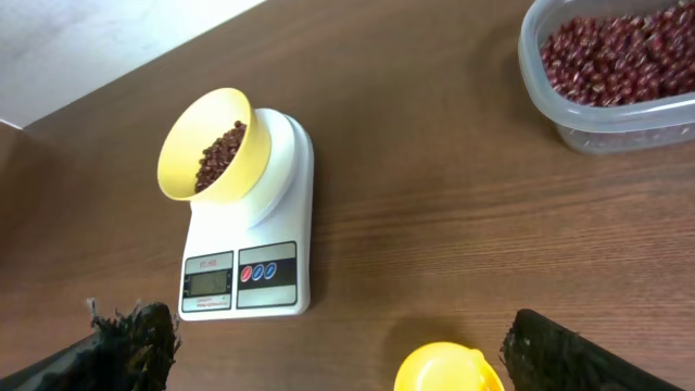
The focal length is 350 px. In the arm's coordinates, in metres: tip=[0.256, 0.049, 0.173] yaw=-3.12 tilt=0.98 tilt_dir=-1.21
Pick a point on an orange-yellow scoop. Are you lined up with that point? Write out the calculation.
Orange-yellow scoop: pixel (445, 367)
Spot straight below the gripper: (453, 353)
Offset right in the picture ≈ -0.007 m
Offset up in the picture ≈ -0.008 m
Picture right, in the arm's axes = (cos(yaw), sin(yaw)) = (cos(-3.12), sin(-3.12)) = (-1.000, -0.022)
Picture up, in the arm's axes = (-sin(yaw), cos(yaw)) = (0.022, -1.000)
Move = offset right × picture right + offset up × picture up = -0.007 × (-1.000, -0.022) + (-0.008) × (0.022, -1.000) = (0.007, 0.008) m
Goal = tip + move = (0.256, 0.049) + (0.007, 0.008) = (0.263, 0.057) m
Distance to move = √(0.007² + 0.008²) = 0.011 m
Lined up (within 0.02 m)? 0.011 < 0.02, so yes
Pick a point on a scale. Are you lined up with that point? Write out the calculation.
Scale: pixel (244, 267)
Spot straight below the gripper: (453, 353)
Offset right in the picture ≈ -0.186 m
Offset up in the picture ≈ 0.077 m
Picture right, in the arm's axes = (cos(yaw), sin(yaw)) = (cos(-3.12), sin(-3.12)) = (-1.000, -0.022)
Picture up, in the arm's axes = (-sin(yaw), cos(yaw)) = (0.022, -1.000)
Move = offset right × picture right + offset up × picture up = -0.186 × (-1.000, -0.022) + 0.077 × (0.022, -1.000) = (0.188, -0.073) m
Goal = tip + move = (0.256, 0.049) + (0.188, -0.073) = (0.444, -0.024) m
Distance to move = √(0.188² + (-0.073)²) = 0.202 m
Lined up (within 0.02 m)? 0.202 ≥ 0.02, so no
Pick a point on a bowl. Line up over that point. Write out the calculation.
Bowl: pixel (220, 108)
Spot straight below the gripper: (453, 353)
Offset right in the picture ≈ -0.200 m
Offset up in the picture ≈ 0.234 m
Picture right, in the arm's axes = (cos(yaw), sin(yaw)) = (cos(-3.12), sin(-3.12)) = (-1.000, -0.022)
Picture up, in the arm's axes = (-sin(yaw), cos(yaw)) = (0.022, -1.000)
Move = offset right × picture right + offset up × picture up = -0.200 × (-1.000, -0.022) + 0.234 × (0.022, -1.000) = (0.205, -0.230) m
Goal = tip + move = (0.256, 0.049) + (0.205, -0.230) = (0.461, -0.181) m
Distance to move = √(0.205² + (-0.230)²) = 0.308 m
Lined up already (within 0.02 m)? 0.308 ≥ 0.02, so no
